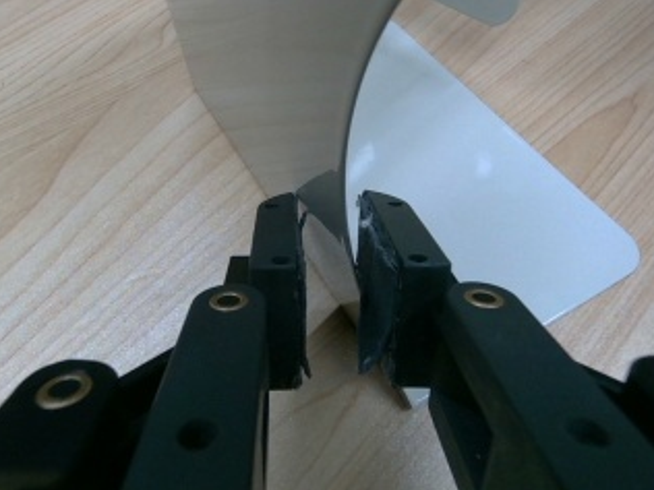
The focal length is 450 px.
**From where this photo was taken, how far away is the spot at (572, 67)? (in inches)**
6.8

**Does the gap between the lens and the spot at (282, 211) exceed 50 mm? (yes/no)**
yes

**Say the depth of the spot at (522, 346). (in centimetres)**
6.5

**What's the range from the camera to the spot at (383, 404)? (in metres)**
0.110

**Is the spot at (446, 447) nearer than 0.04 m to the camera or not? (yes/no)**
no

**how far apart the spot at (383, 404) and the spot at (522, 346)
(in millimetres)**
53

